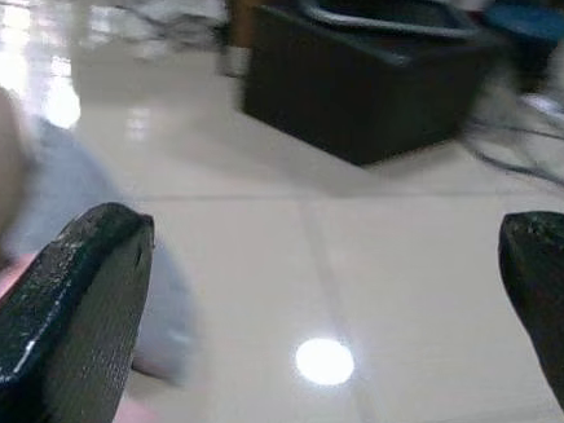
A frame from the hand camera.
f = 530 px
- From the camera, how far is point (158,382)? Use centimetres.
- about 81.4 centimetres
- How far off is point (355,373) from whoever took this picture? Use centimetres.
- about 87.6 centimetres
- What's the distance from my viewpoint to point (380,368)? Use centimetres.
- about 88.9 centimetres
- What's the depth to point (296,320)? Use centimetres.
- about 92.2 centimetres
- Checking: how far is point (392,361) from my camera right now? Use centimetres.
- about 89.8 centimetres
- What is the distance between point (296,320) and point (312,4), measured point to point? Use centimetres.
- about 64.1 centimetres
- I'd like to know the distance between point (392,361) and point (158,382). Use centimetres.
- about 38.6 centimetres
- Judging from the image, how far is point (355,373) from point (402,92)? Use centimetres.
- about 56.3 centimetres
